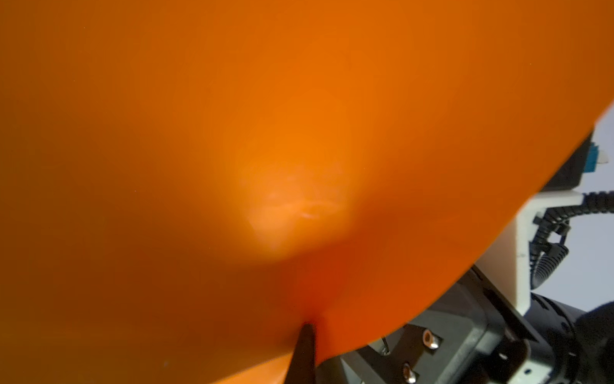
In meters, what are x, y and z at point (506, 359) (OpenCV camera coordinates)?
(0.085, 0.066, 0.107)

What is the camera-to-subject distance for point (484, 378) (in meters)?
0.108

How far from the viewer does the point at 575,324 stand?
14.4 cm

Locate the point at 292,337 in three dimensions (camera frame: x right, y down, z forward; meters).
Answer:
(-0.006, 0.052, 0.101)

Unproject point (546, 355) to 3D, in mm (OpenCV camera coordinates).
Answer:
(100, 64, 104)

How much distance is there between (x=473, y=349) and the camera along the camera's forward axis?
108mm

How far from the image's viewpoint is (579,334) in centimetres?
14.0

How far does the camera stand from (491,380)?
107 mm

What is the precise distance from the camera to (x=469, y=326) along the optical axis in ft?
0.338

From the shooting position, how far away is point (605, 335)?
0.129 m

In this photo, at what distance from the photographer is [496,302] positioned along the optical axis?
121mm

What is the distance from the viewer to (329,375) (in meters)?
0.069

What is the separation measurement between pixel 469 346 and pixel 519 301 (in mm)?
41
